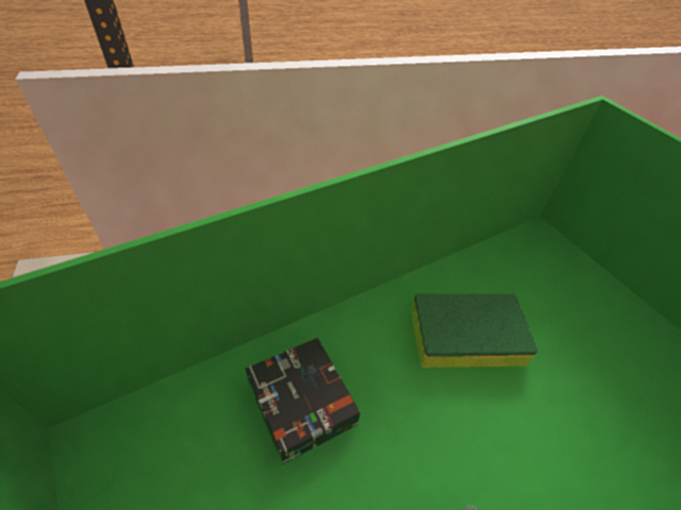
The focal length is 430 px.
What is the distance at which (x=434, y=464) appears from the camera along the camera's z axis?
0.36m

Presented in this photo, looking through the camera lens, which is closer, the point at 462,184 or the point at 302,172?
the point at 462,184

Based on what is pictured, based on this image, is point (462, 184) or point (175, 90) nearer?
point (462, 184)

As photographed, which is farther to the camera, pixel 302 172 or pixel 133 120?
pixel 302 172

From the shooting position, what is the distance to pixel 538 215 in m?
0.57

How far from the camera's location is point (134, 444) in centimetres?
35.5

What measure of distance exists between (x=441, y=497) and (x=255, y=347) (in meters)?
0.21

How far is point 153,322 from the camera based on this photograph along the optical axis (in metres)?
0.34

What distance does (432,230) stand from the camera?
457 millimetres

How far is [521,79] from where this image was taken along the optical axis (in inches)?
27.33

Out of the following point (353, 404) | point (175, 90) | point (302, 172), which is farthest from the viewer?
point (302, 172)

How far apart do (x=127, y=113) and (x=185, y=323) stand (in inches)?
15.57

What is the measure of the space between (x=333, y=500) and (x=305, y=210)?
0.23 metres

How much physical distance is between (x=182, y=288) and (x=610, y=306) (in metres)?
0.45

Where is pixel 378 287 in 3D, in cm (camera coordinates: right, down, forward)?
(4.2, 3.6, 47.9)

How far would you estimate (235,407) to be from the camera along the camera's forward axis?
38.0 cm

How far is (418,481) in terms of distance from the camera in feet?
1.14

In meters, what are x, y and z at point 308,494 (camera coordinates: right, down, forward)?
(-0.025, 0.188, 0.337)

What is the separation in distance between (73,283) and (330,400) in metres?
0.21

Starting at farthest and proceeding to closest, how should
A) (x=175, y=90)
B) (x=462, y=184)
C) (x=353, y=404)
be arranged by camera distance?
(x=175, y=90) → (x=462, y=184) → (x=353, y=404)

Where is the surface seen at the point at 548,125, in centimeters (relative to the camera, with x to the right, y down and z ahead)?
(20.9, -13.0, 43.2)

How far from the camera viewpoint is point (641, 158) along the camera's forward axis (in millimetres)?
437

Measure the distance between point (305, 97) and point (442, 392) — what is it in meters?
0.46
